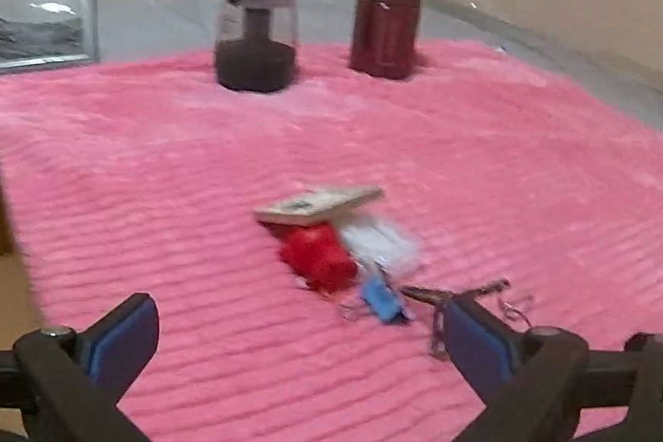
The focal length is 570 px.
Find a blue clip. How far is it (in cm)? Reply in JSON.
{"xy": [382, 301], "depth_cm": 42.2}
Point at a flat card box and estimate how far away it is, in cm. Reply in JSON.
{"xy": [319, 205], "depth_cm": 47.5}
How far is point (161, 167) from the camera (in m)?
0.590
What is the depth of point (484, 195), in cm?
60.8
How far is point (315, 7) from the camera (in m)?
1.340
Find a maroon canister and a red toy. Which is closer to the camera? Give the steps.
Maroon canister: at (387, 22), depth ≈ 90.6 cm
Red toy: at (317, 259), depth ≈ 44.1 cm
Comparison: 44.1 < 90.6
Closer to the camera: red toy
